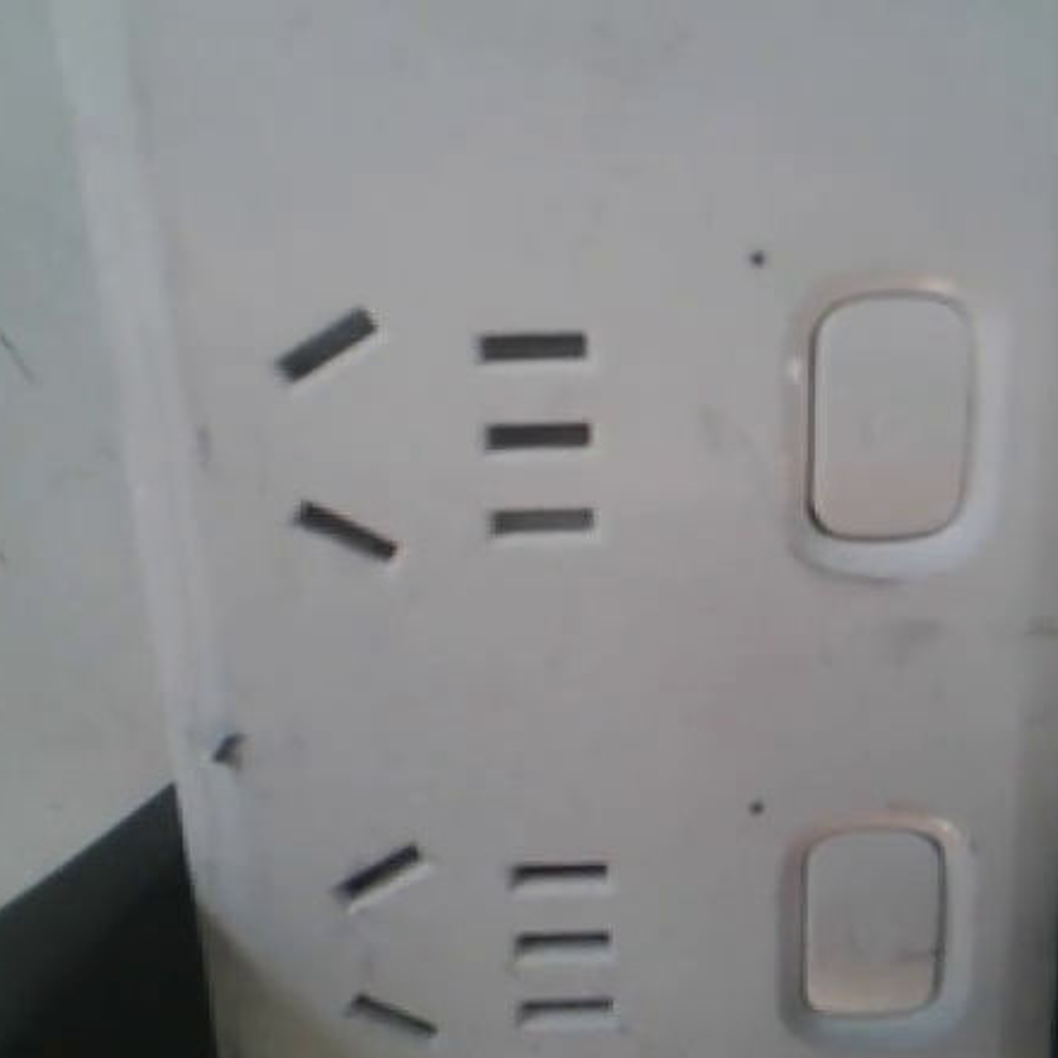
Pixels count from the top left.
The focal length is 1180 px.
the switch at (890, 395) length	15 mm.
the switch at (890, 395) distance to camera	73 mm.
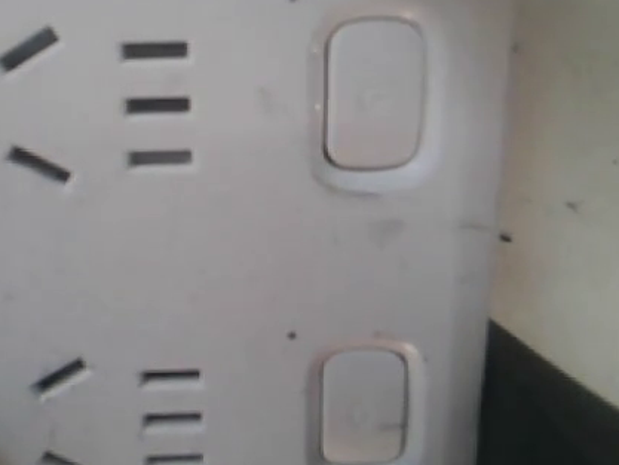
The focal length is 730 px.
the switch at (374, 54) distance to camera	71 mm.
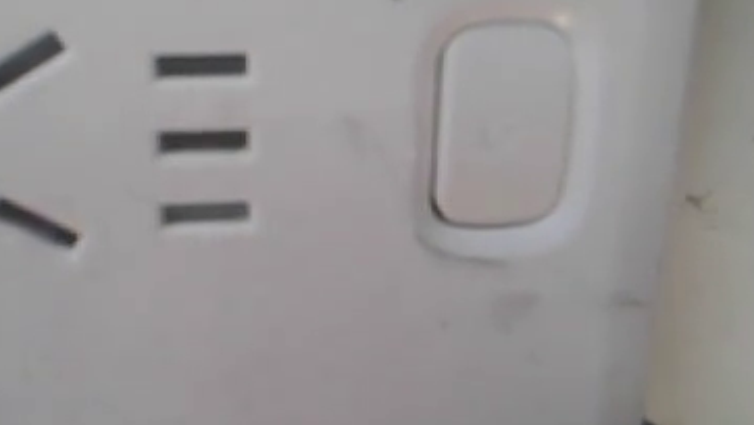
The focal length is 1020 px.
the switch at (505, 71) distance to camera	73 mm.
